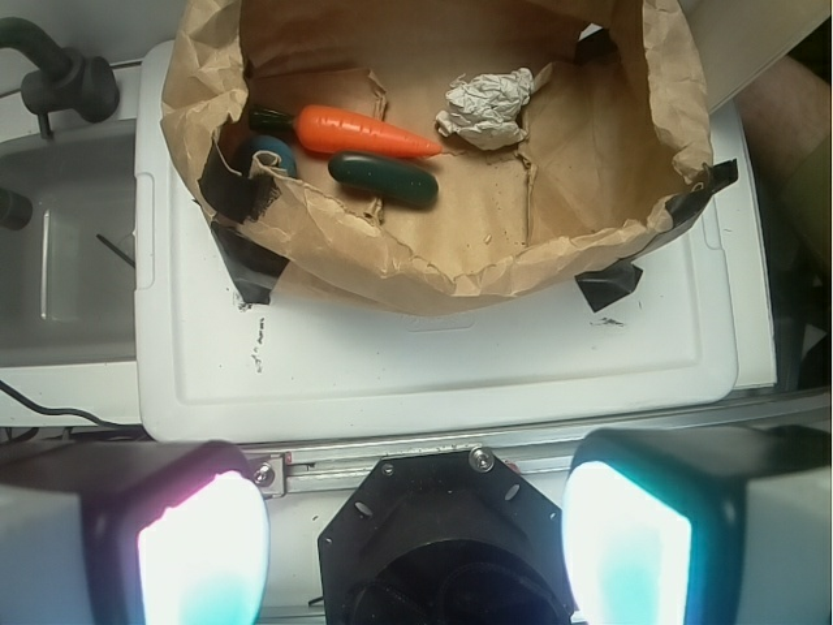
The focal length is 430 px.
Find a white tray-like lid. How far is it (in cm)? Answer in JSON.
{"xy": [444, 366], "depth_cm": 28.9}
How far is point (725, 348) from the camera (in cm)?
28.7
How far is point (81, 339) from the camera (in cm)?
31.2
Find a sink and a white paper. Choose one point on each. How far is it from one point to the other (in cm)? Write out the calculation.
Sink: pixel (65, 248), depth ≈ 32.2 cm
White paper: pixel (490, 106), depth ≈ 26.8 cm
Offset across the image ≈ 33.0 cm
Depth offset = 32.2 − 26.8 = 5.4 cm
Distance = √(offset across the image² + depth offset²) = √(33.0² + 5.4²) = 33.4 cm
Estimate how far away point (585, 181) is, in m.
0.295
